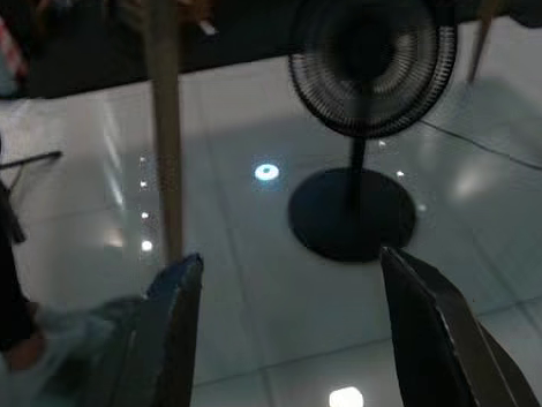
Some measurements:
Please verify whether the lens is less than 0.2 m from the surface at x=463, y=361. yes
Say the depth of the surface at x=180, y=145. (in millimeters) roughly 805 mm
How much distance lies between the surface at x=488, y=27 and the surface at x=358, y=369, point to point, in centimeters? roughly 101.8 cm
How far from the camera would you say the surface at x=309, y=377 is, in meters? roughly 0.872 m
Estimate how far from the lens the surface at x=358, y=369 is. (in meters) roughly 0.878 m
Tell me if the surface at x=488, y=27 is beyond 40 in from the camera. yes
